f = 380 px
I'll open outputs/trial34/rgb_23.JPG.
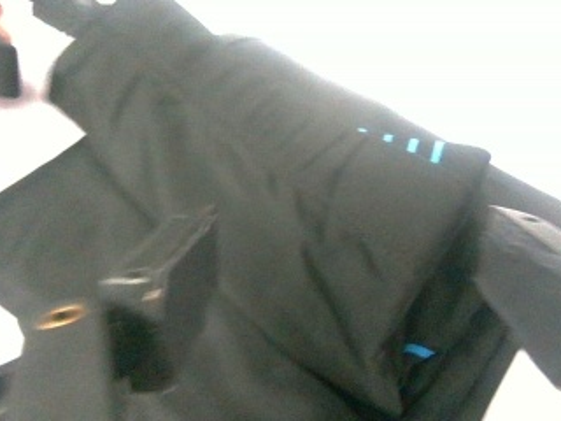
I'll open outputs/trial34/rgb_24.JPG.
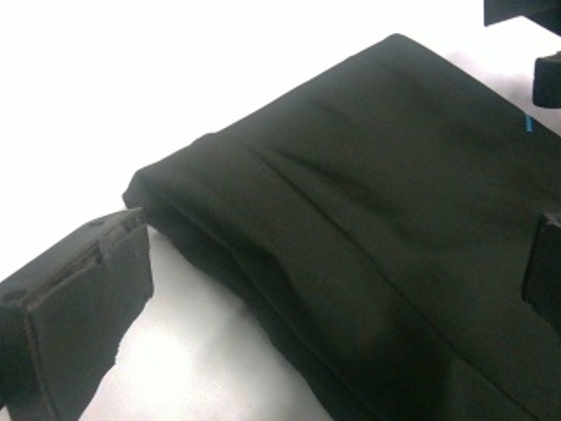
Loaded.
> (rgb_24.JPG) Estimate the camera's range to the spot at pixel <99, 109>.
The spot at pixel <99, 109> sits about 17.8 cm away.
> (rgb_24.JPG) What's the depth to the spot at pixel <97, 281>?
Roughly 6.8 cm.
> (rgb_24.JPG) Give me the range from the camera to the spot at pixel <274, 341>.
The depth is 13.2 cm.
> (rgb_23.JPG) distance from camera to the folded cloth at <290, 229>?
Around 12.6 cm.
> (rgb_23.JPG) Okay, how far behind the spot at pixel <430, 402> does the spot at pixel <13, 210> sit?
Estimated 8.7 cm.
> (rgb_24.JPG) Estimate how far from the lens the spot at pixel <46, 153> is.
The camera is 15.9 cm from the spot at pixel <46, 153>.
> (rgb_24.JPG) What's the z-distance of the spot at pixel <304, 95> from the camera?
The camera is 18.3 cm from the spot at pixel <304, 95>.
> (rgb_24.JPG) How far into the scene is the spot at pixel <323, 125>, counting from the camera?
That's 17.3 cm.
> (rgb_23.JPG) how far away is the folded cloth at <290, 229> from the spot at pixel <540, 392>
Around 8.5 cm, point to point.
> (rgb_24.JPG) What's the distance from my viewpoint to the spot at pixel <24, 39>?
19.4 cm.
